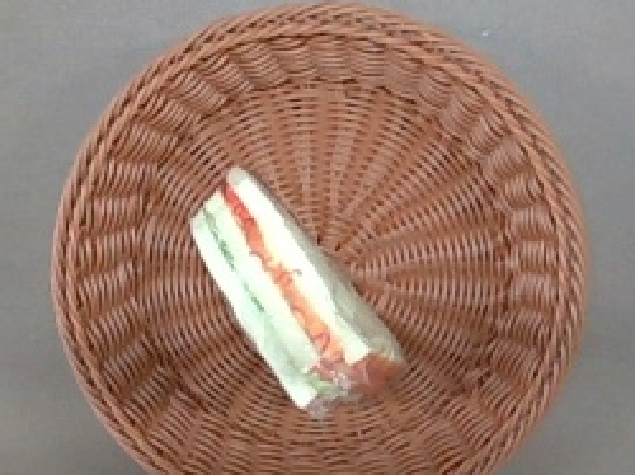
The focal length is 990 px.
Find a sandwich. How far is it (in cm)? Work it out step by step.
Pixel: (295, 290)
Edge pixels: (244, 331), (326, 259)
Apparent span = √((326 - 244)² + (331 - 259)²) = 109 px
Real span ≈ 5.5 cm
Depth = focal length · real span / apparent span = 990 · 5.5 / 109 = 50.0 cm
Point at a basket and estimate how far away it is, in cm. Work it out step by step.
Pixel: (118, 323)
Edge pixels: (107, 429), (532, 110)
Apparent span = √((532 - 107)² + (429 - 110)²) = 531 px
Real span ≈ 29.2 cm
Depth = focal length · real span / apparent span = 990 · 29.2 / 531 = 54.4 cm
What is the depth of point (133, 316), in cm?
58.5
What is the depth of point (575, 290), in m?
0.53
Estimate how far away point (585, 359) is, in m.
0.60
